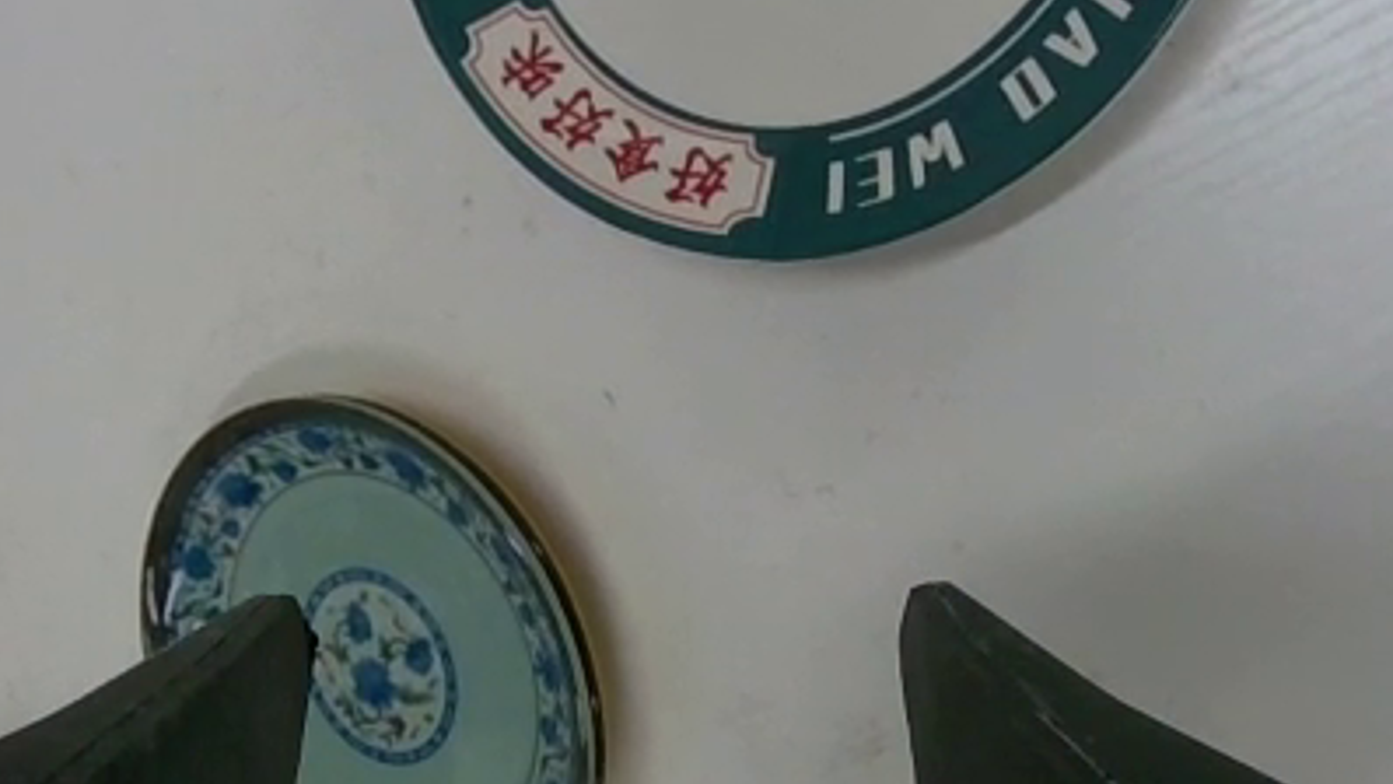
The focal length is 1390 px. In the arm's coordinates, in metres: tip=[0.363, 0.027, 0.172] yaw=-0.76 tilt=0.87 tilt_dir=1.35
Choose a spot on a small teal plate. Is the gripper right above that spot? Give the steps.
Small teal plate: pixel (379, 673)
Spot straight below the gripper: (1015, 433)
Gap right in the picture ~ -0.163 m
Gap up in the picture ~ -0.072 m
Picture right, in the arm's axes = (cos(yaw), sin(yaw)) = (cos(-0.76), sin(-0.76)) = (0.725, -0.689)
Picture up, in the arm's axes = (-sin(yaw), cos(yaw)) = (0.689, 0.725)
Move = gap right * picture right + gap up * picture up = -0.163 * (0.725, -0.689) + (-0.072) * (0.689, 0.725) = (-0.168, 0.060) m
Goal = tip + move = (0.363, 0.027) + (-0.168, 0.060) = (0.195, 0.087) m
Length of the move = sqrt((-0.168)**2 + 0.060**2) = 0.178 m
Lined up (within 0.02 m)? 0.178 >= 0.02, so no
